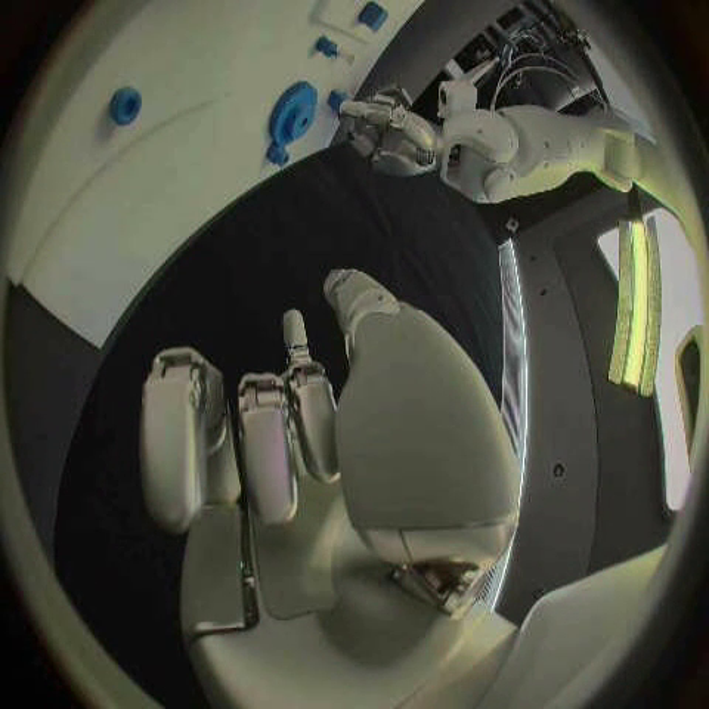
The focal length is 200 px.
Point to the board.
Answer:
(177,177)

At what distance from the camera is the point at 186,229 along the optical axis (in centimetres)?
14.6

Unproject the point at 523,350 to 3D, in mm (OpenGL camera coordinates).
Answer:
(1519, 25, -1355)

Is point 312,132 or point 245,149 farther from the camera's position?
point 312,132

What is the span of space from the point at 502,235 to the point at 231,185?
10.627 ft

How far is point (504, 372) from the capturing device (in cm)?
140.7

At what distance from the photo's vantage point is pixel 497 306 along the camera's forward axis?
1635mm

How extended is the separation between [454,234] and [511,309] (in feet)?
3.053

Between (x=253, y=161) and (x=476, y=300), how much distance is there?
162.4cm

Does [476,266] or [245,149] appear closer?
[245,149]

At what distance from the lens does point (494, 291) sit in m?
1.660

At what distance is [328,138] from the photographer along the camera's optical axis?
26.6cm

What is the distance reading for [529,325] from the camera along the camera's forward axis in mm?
1398

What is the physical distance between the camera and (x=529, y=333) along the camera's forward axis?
1.375 m

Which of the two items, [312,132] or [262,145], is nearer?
[262,145]

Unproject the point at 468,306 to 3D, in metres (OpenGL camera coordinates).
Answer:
(0.847, 0.271, -1.256)

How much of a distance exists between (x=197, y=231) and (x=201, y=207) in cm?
2.9

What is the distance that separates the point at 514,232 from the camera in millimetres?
1990
